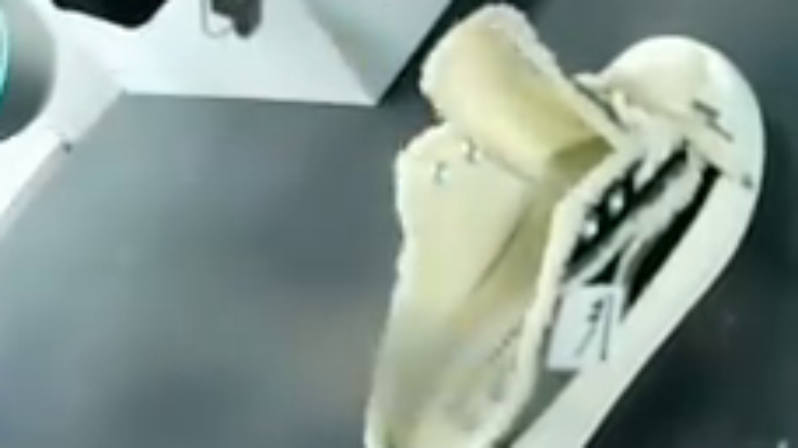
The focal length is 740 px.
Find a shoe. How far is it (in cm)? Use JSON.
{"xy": [568, 250], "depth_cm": 26.2}
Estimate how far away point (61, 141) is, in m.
1.18
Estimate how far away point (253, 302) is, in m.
0.45
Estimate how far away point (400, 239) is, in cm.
42.8
